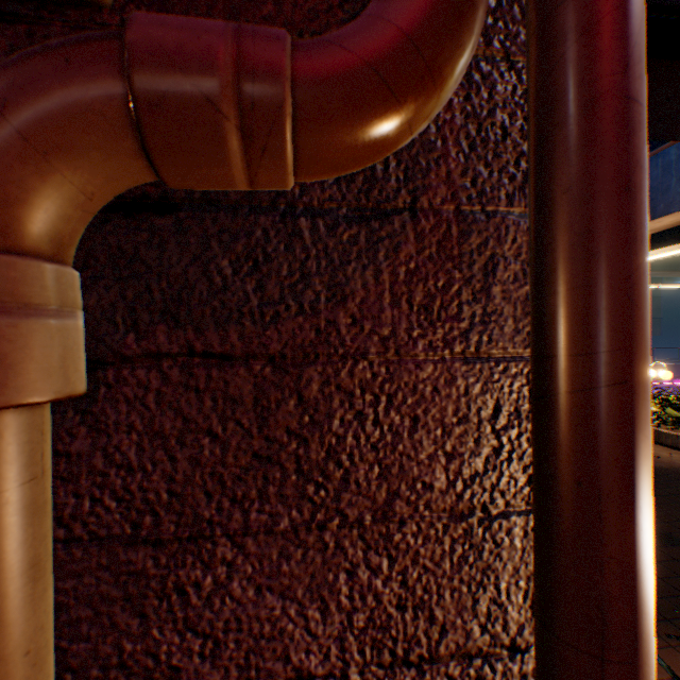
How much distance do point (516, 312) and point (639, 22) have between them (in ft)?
1.91

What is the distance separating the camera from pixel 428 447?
89 centimetres

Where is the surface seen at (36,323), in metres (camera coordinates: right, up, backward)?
(-0.48, 0.03, -0.54)

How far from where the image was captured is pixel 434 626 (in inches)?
35.1

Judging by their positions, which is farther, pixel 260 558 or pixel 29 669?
pixel 260 558

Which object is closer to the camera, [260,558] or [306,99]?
[306,99]

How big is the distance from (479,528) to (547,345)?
56cm

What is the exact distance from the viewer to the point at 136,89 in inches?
19.6

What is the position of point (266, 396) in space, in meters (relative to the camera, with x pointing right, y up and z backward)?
(-0.18, -0.14, -0.84)

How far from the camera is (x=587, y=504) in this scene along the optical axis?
597 millimetres

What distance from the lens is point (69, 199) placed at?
566 mm

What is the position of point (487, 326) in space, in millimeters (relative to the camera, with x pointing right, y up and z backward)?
(394, 36, -909)

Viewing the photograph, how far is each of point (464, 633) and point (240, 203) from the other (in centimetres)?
126

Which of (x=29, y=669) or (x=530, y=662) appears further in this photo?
(x=530, y=662)

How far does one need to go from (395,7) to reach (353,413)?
799mm

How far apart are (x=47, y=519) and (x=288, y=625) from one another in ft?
2.01

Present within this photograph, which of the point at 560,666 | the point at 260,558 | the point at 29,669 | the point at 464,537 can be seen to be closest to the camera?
the point at 29,669

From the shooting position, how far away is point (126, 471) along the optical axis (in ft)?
2.65

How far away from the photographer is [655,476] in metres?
7.45

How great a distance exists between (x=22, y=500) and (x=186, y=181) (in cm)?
59

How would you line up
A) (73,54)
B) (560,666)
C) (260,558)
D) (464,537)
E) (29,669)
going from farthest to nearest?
(464,537) → (260,558) → (560,666) → (29,669) → (73,54)

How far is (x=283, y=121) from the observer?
0.54 metres

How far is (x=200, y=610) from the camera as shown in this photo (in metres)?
0.82
